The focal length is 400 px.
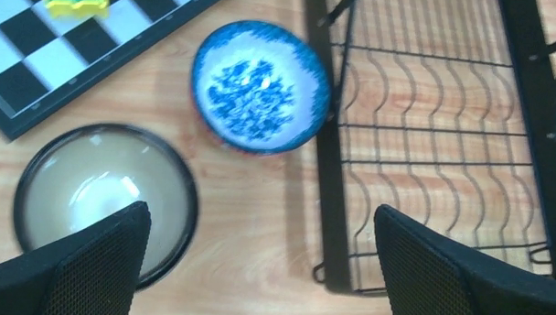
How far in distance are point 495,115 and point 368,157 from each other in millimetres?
190

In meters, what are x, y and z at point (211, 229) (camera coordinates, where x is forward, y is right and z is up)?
(0.355, -0.060, -0.065)

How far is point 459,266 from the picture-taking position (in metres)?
0.088

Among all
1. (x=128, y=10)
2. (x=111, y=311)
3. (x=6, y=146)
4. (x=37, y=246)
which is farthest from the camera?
(x=128, y=10)

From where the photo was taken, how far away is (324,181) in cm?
35.8

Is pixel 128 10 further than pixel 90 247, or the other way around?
pixel 128 10

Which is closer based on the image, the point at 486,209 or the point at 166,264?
the point at 166,264

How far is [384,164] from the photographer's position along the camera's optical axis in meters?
0.421

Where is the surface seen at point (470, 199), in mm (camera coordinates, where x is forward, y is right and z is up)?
(451, 216, -47)

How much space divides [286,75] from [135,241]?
26.9 cm

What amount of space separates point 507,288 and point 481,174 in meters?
0.437

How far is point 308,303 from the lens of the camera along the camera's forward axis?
1.206 feet

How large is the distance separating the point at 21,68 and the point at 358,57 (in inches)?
13.29

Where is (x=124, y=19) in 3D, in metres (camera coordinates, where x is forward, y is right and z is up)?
(0.354, -0.140, 0.126)

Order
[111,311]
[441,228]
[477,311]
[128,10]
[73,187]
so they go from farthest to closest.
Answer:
[441,228]
[128,10]
[73,187]
[111,311]
[477,311]

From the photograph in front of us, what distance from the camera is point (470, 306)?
8.0 centimetres

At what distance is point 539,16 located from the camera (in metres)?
0.475

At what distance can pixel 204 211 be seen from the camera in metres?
0.357

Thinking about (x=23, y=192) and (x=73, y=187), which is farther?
(x=73, y=187)

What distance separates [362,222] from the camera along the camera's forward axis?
0.396 metres

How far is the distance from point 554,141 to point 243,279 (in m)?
0.376

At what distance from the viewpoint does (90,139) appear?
0.893 ft

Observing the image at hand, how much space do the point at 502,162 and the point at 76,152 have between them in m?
0.453
